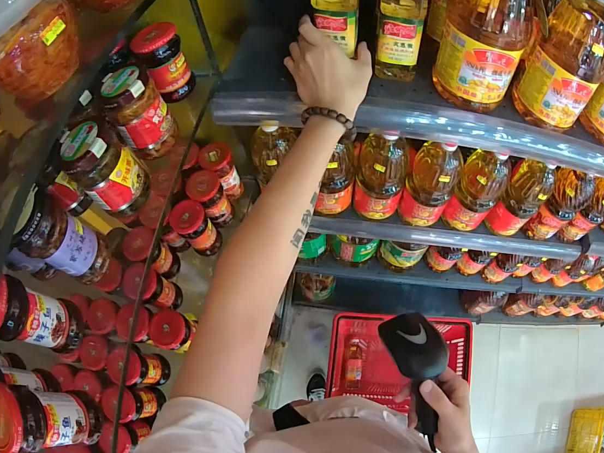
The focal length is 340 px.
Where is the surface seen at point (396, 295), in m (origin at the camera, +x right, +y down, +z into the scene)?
(0.466, 0.339, 1.587)

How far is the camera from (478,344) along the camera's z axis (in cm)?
170.7

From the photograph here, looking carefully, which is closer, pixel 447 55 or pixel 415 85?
pixel 447 55

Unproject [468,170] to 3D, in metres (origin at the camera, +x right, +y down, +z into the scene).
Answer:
(0.342, -0.117, 0.626)

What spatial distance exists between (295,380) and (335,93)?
1.463 meters

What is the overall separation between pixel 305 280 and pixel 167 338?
36.27 inches

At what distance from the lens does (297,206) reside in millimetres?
369

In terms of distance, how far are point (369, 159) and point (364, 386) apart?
0.926 m

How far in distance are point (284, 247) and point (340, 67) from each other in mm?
235

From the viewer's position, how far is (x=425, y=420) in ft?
1.198

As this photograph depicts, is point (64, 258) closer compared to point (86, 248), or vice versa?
point (64, 258)

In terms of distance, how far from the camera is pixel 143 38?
1.184 feet

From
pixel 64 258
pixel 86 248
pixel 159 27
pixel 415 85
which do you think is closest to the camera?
pixel 64 258

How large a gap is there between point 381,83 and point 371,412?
1.849 feet

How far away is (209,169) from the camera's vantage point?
620 mm

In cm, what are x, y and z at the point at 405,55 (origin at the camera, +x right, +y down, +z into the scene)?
(14.6, -24.4, 41.7)

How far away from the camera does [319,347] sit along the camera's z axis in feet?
5.362

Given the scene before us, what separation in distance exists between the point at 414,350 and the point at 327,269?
873 millimetres

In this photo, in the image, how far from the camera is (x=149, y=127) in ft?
1.169

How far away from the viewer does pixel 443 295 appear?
4.927 feet

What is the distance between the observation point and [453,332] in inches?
42.78

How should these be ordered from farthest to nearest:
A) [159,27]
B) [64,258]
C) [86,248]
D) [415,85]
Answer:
[415,85]
[159,27]
[86,248]
[64,258]
